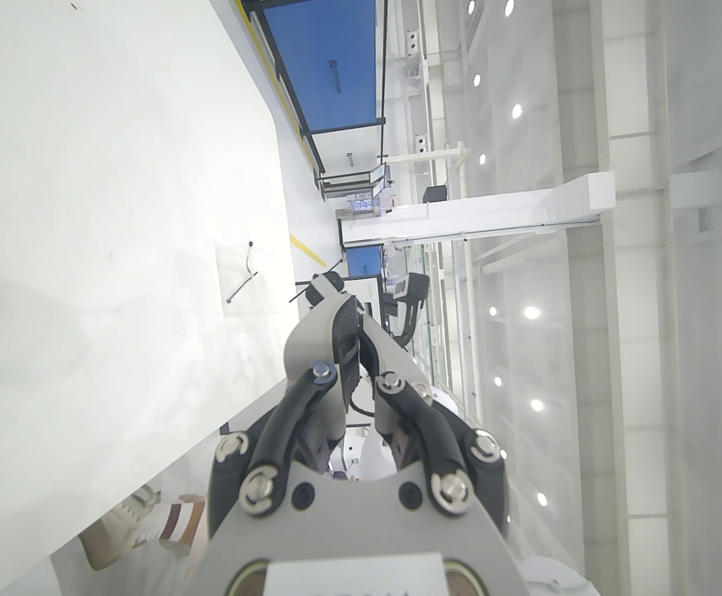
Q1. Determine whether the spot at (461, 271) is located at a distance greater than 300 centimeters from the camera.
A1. yes

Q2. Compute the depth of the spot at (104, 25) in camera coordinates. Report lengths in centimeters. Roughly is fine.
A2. Looks like 19 centimeters.

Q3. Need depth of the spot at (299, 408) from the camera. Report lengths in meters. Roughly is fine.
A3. Somewhere near 0.08 meters.

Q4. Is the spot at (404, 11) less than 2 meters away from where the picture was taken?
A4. no

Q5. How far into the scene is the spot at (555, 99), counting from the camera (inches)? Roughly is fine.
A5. 112 inches or so.

